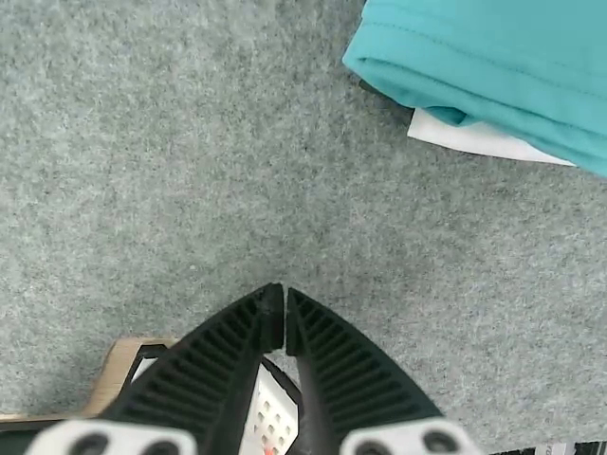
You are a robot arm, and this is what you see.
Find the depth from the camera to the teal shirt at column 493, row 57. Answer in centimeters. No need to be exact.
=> 15 centimetres
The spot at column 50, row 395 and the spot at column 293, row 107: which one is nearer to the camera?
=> the spot at column 293, row 107
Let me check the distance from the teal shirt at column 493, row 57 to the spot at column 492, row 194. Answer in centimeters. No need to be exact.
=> 9 centimetres
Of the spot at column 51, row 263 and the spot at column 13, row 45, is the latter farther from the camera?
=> no
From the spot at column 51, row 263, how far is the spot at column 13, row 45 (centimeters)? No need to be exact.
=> 11 centimetres
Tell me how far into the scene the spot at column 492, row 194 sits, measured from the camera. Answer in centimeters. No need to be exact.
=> 22 centimetres
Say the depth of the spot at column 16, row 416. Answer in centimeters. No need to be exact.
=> 26 centimetres
